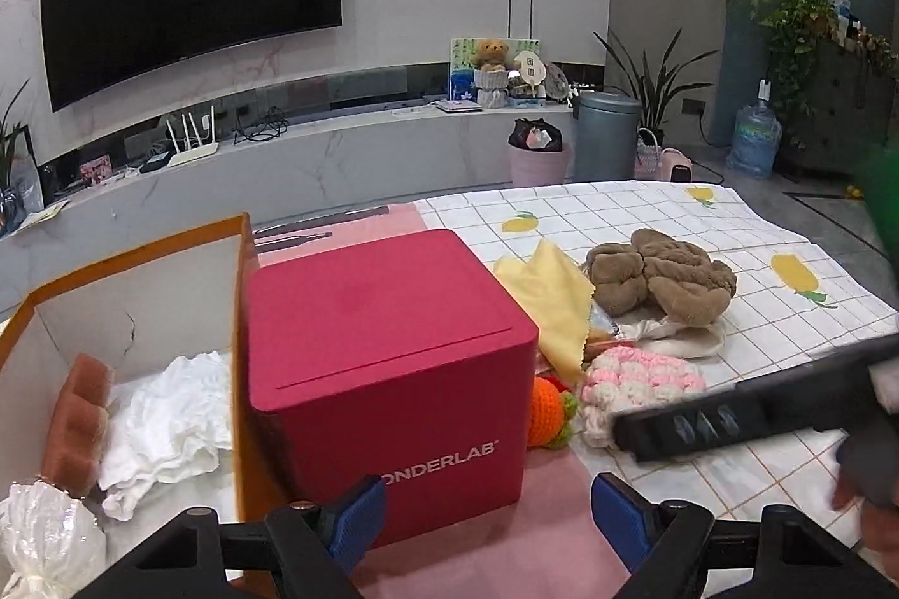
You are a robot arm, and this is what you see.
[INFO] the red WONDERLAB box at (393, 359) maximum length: 15 centimetres
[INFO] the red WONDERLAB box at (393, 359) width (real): 10 centimetres
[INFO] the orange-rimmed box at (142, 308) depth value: 29 centimetres
